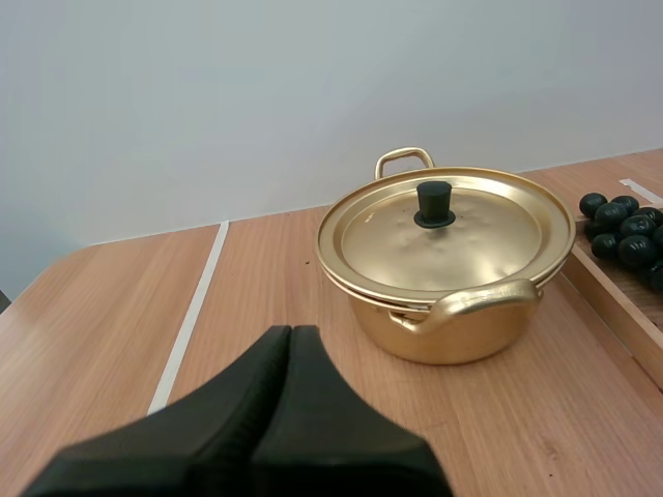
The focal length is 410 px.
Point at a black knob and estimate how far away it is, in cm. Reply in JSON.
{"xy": [433, 194], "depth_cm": 25.9}
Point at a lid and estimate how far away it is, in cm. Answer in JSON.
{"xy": [422, 235], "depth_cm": 26.3}
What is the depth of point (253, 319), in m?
0.34
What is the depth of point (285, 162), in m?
0.47
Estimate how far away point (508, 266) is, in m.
0.23
